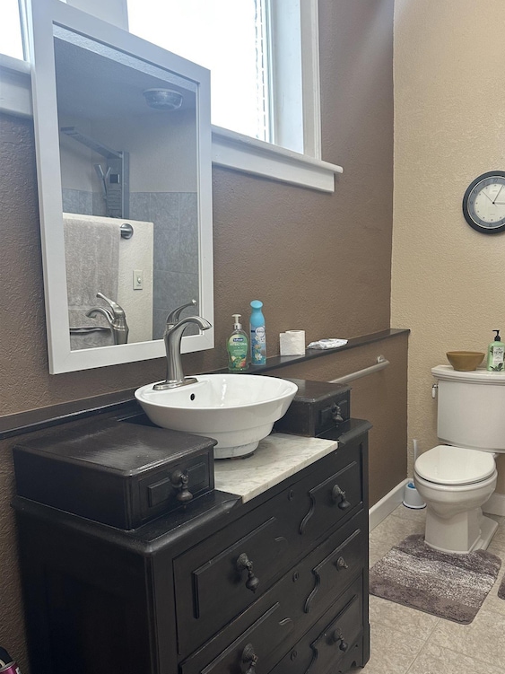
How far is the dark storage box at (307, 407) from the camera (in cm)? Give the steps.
Endpoints: (278, 420), (348, 420)
Physical size ≈ 20.5 cm
Apparent size = 348 − 278 = 70 px
Focal length ≈ 570 px
Depth = focal length × physical size ÷ apparent size = 570 × 20.5 ÷ 70 = 166.9 cm
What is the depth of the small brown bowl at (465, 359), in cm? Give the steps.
Endpoints: (446, 356), (484, 356)
Physical size ≈ 19.0 cm
Apparent size = 484 − 446 = 38 px
Depth = focal length × physical size ÷ apparent size = 570 × 19.0 ÷ 38 = 285.0 cm
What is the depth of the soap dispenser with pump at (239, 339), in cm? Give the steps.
Endpoints: (237, 314), (237, 372)
Physical size ≈ 19.4 cm
Apparent size = 372 − 314 = 58 px
Depth = focal length × physical size ÷ apparent size = 570 × 19.4 ÷ 58 = 190.7 cm
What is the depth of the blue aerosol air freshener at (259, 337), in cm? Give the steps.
Endpoints: (256, 300), (259, 366)
Physical size ≈ 23.4 cm
Apparent size = √((259 − 256)² + (366 − 300)²) = 66 px
Depth = focal length × physical size ÷ apparent size = 570 × 23.4 ÷ 66 = 202.1 cm
